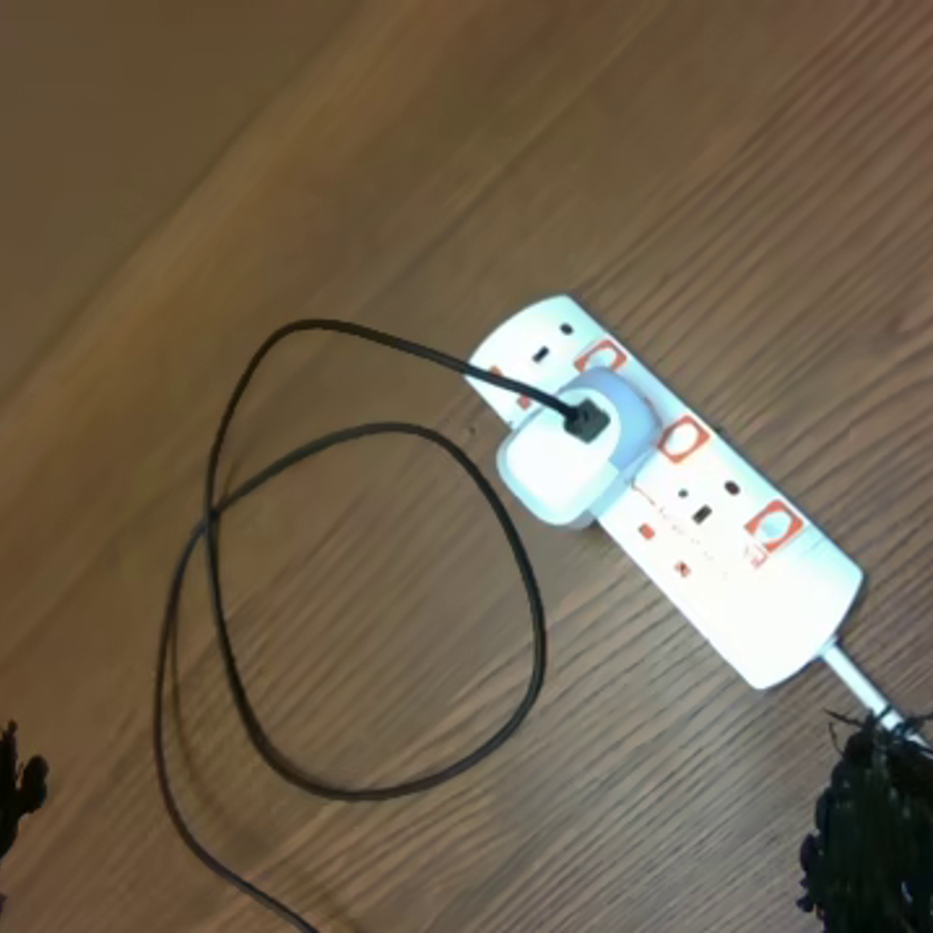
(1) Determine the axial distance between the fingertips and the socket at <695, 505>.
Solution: Something like 253 mm.
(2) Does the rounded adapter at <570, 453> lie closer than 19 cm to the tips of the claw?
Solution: No
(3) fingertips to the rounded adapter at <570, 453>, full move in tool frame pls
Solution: Move the gripper 60 mm to the right, 75 mm down and 258 mm forward.
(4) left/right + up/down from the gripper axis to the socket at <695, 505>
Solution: To center the socket at <695, 505> on the tool axis, the gripper moves 115 mm to the right and 98 mm down.
